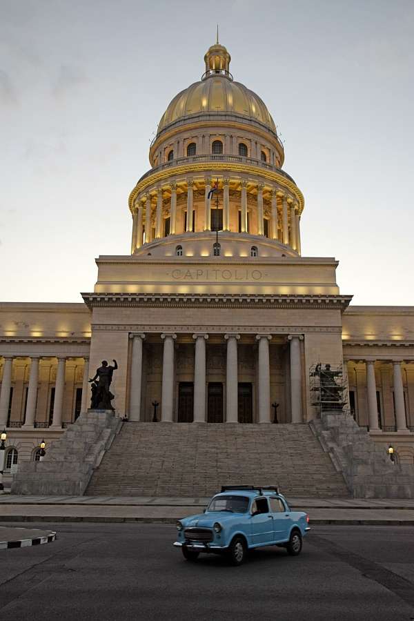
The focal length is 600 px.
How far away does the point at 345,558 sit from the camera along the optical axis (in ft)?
42.0

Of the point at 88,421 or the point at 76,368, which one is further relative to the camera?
the point at 76,368

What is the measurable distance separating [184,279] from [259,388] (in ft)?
38.2

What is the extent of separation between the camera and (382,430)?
55.3m

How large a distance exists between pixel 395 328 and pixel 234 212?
22259 millimetres

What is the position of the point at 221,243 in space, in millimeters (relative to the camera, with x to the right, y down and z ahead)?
(1547, -6943, 62688)

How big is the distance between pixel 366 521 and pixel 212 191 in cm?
4412

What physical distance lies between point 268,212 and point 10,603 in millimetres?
63459

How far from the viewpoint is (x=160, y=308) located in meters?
51.4

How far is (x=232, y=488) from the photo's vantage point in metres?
13.8

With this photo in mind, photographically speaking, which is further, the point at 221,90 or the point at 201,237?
the point at 221,90

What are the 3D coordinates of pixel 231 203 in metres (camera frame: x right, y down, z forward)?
(2.77, -12.06, 68.00)

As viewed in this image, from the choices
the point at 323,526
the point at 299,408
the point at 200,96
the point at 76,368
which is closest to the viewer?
the point at 323,526

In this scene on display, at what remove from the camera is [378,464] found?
32.7m

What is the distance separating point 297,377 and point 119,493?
22.5m

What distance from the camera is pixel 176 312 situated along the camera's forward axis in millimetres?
51344

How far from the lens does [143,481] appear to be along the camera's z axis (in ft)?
107

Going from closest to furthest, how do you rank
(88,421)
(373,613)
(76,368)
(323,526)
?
1. (373,613)
2. (323,526)
3. (88,421)
4. (76,368)

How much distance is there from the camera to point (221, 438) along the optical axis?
40812 mm

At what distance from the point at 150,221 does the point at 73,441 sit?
1451 inches

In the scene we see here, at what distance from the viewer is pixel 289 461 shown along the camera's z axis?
35531mm

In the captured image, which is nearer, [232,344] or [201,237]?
[232,344]

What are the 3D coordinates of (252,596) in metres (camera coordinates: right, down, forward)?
(0.70, 4.35, 9.15)
